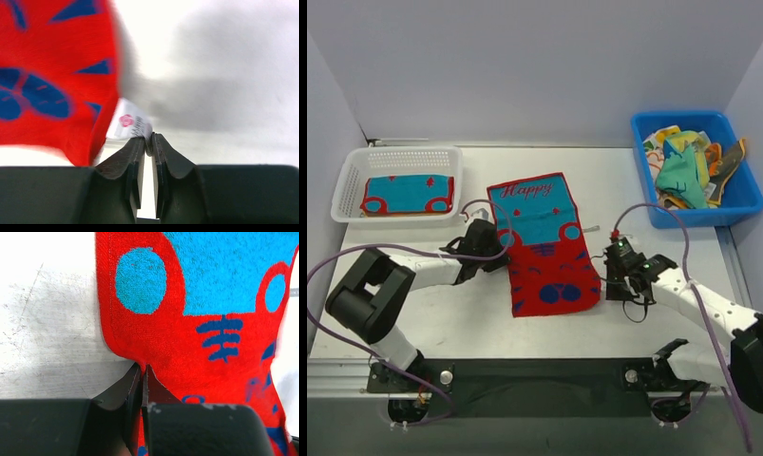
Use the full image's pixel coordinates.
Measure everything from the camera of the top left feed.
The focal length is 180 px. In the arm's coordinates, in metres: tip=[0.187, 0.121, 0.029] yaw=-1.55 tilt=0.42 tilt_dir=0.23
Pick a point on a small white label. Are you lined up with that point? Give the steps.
Small white label: pixel (127, 121)
Where the gripper would land: (144, 134)
Offset right in the image ~ -0.014 m
Offset up in the image ~ 0.010 m
Image right, in the arm's axes = (cos(yaw), sin(yaw)) = (cos(-1.55), sin(-1.55)) = (0.021, -1.000)
Image up, in the arm's axes = (-sin(yaw), cos(yaw)) = (1.000, 0.021)
Move = offset right * image right + offset up * image up = -0.014 * (0.021, -1.000) + 0.010 * (1.000, 0.021) = (0.010, 0.014) m
Target = tip + move = (0.187, 0.121) + (0.010, 0.014) = (0.197, 0.135) m
Distance to move = sqrt(0.010**2 + 0.014**2) = 0.017 m
Lined up (within 0.02 m)? 0.017 < 0.02, so yes
